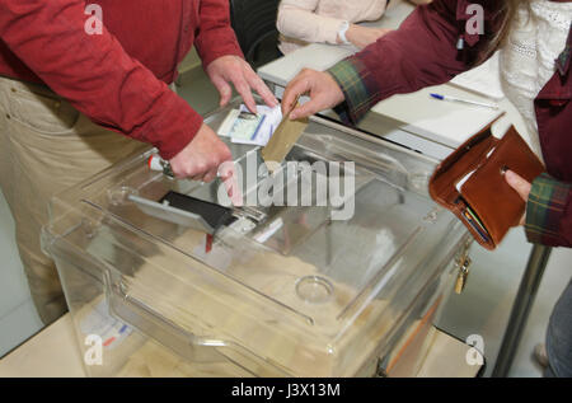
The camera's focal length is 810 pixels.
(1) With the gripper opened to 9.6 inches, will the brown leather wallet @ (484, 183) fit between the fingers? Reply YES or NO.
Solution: YES
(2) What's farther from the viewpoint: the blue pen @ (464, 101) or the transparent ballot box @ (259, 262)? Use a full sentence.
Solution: In this photo, of the blue pen @ (464, 101) and the transparent ballot box @ (259, 262), the more distant one is the blue pen.
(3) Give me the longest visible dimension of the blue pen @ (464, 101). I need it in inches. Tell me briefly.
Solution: End to end, the blue pen @ (464, 101) spans about 5.5 inches.
